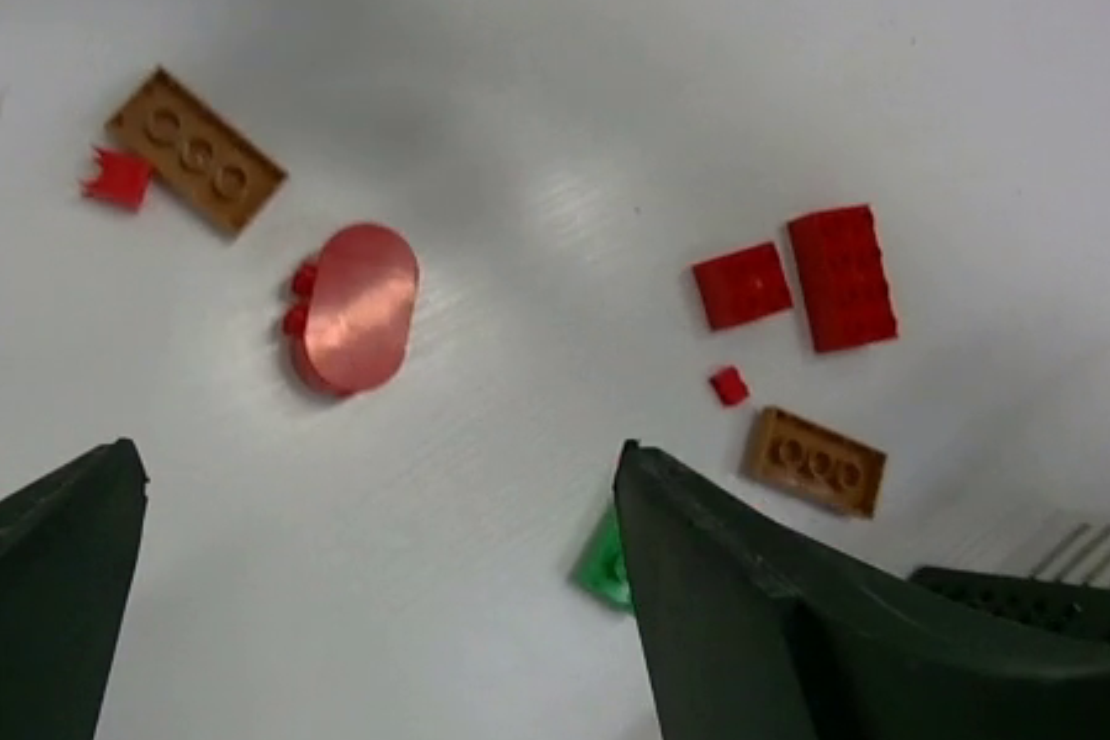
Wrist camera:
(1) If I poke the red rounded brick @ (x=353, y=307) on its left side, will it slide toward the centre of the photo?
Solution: yes
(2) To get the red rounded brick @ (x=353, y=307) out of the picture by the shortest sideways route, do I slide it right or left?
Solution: left
